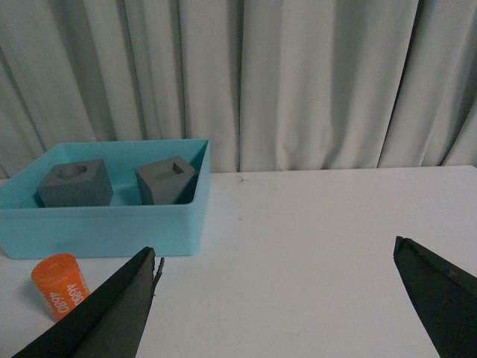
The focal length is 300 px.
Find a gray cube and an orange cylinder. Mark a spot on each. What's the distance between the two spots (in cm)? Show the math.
Gray cube: at (80, 183), depth ~ 50.4 cm
Orange cylinder: at (57, 276), depth ~ 32.9 cm
Gap across the image ~ 12.4 cm
Depth gap = 50.4 - 32.9 = 17.5 cm
Total distance = sqrt(gap across the image**2 + depth gap**2) = sqrt(12.4**2 + 17.5**2) = 21.4 cm
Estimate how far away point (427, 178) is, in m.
0.65
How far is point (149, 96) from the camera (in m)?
0.58
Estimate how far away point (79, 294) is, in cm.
35.3
